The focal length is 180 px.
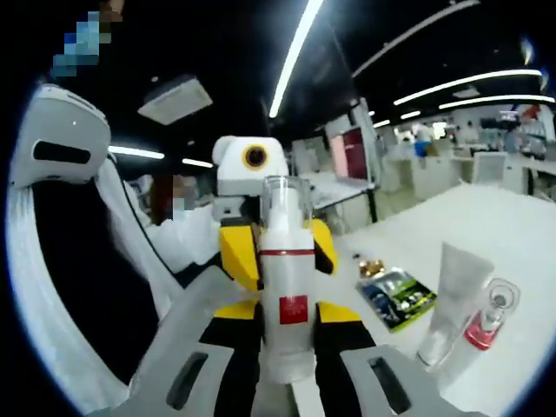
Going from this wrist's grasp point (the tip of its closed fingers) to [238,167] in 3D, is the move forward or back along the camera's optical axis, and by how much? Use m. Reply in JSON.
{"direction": "forward", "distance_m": 0.053}

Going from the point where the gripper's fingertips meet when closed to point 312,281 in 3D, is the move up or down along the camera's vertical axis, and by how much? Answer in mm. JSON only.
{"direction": "up", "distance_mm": 20}

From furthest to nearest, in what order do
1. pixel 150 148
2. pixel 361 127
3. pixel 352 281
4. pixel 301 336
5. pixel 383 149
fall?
pixel 383 149, pixel 150 148, pixel 361 127, pixel 352 281, pixel 301 336

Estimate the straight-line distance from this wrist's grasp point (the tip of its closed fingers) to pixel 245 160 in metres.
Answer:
0.138

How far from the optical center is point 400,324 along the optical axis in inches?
9.03

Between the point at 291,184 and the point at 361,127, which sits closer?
the point at 291,184

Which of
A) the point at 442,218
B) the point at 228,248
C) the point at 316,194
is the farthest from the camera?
the point at 316,194

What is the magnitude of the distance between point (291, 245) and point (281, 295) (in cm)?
2.7

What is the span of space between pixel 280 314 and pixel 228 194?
5.41 inches

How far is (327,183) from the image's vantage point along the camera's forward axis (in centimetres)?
96.2

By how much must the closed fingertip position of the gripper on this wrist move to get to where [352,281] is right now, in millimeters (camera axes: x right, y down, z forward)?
(135, 95, 264)

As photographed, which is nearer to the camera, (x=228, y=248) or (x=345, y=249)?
(x=228, y=248)

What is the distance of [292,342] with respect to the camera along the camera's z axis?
3.24 inches

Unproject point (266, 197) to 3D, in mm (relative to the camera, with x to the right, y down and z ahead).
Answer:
(-13, -11, 103)

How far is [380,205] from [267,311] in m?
3.242

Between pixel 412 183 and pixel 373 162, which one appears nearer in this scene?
pixel 373 162

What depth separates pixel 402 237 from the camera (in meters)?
0.493

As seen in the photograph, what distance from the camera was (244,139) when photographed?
178 millimetres

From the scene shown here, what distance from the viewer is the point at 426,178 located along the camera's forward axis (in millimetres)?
2218

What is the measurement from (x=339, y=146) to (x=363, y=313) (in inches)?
30.38

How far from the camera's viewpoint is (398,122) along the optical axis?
3.753 meters

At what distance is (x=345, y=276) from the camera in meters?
0.420

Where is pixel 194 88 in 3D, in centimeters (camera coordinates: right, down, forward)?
(-118.1, -160.1, 163.8)

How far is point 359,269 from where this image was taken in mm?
428

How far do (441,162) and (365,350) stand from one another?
285.9 cm

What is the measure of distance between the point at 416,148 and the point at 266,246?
10.716 feet

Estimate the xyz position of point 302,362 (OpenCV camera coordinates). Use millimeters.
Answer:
(7, 80, 77)
